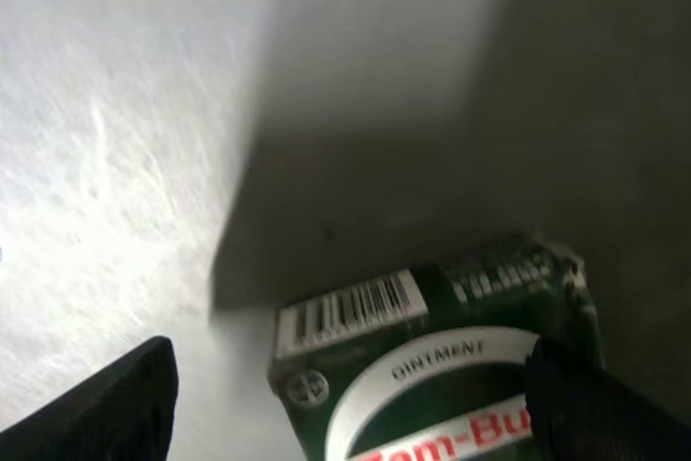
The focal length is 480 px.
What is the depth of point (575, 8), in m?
0.092
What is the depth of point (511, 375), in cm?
9.2
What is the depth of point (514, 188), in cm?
10.2
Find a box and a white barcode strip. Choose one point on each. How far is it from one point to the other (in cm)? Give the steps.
Box: pixel (404, 348), depth: about 9.0 cm
White barcode strip: pixel (380, 301), depth: about 9.7 cm
Offset across the image: about 0.8 cm
Depth offset = 9.7 - 9.0 = 0.7 cm
Straight-line distance = sqrt(offset across the image^2 + depth offset^2) = sqrt(0.8^2 + 0.7^2) = 1.1 cm
